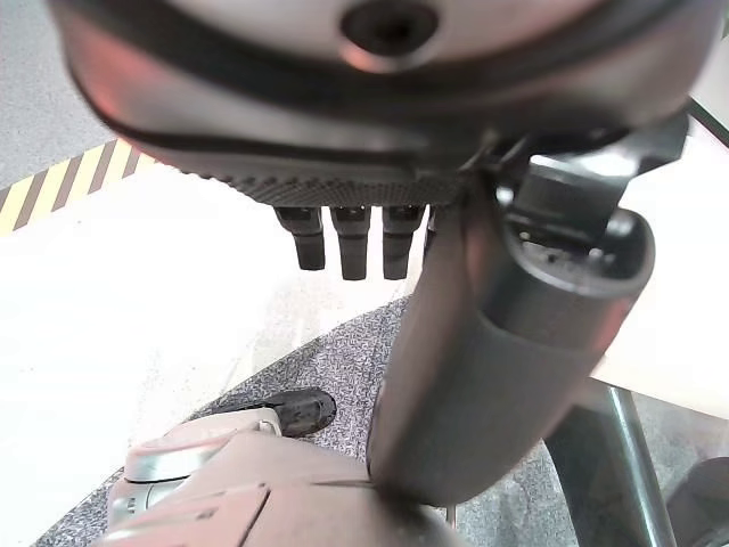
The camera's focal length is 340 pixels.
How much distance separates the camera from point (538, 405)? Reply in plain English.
Point (538, 405) lies at roughly 7.6 centimetres from the camera.
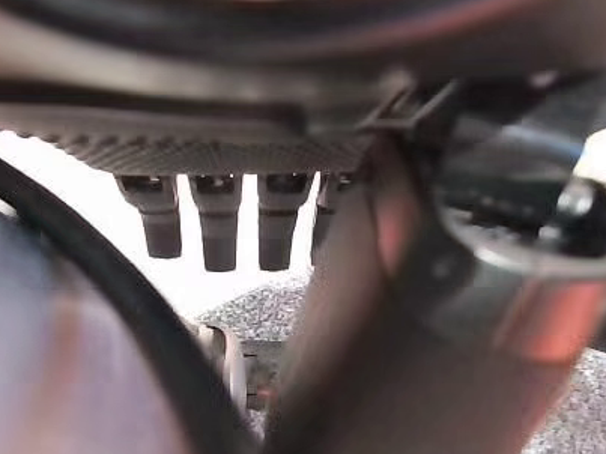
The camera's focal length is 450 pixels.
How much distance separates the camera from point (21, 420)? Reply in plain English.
Point (21, 420) lies at roughly 6.6 centimetres from the camera.
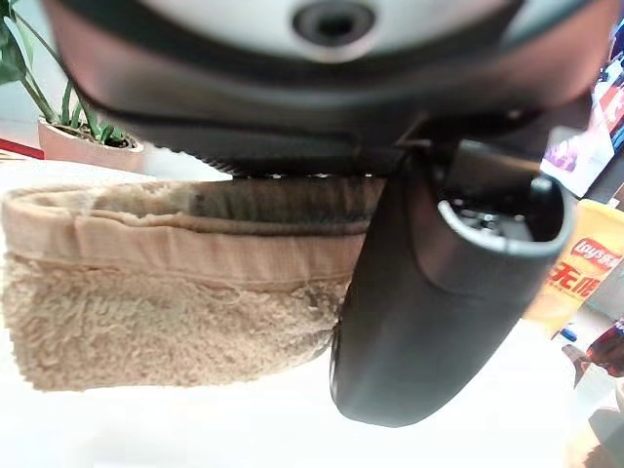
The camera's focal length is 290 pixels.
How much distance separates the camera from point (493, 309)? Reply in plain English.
Point (493, 309) lies at roughly 6.1 centimetres from the camera.
